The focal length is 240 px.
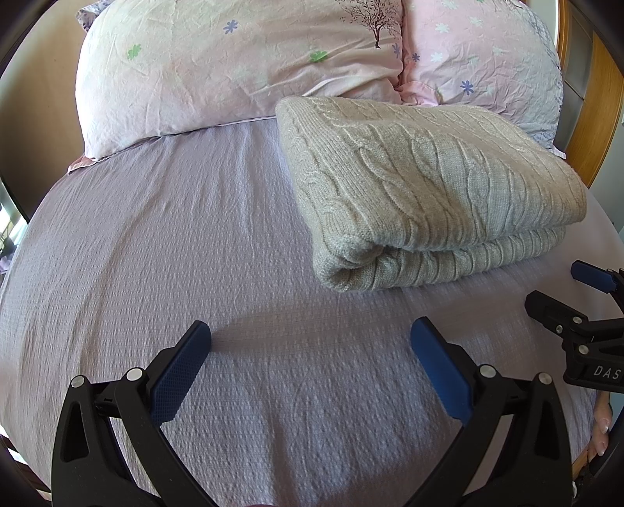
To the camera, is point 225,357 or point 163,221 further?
point 163,221

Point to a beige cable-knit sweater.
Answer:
[421, 187]

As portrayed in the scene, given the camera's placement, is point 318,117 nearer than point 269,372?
No

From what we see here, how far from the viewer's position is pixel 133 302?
116mm

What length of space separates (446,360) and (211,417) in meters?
0.099

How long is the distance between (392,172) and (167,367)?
11.6 cm

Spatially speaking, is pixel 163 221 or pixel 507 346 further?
pixel 163 221

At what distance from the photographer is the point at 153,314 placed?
0.368 feet

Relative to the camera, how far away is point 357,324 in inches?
4.42

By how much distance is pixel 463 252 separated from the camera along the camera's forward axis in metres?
0.121

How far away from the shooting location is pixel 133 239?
5.87 inches

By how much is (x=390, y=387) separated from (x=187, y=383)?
87 millimetres

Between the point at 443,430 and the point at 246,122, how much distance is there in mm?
354

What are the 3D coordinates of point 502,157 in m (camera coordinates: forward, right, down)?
(0.096, 0.109, -0.056)

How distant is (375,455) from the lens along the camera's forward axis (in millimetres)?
73

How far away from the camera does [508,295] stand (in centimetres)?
12.0

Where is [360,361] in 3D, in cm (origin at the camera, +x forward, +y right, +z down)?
(10.0, 2.3, 4.8)

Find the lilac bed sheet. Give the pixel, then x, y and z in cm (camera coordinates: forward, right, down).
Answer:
(175, 254), at (13.9, -8.7, -0.1)

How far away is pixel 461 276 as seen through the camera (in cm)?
13.1
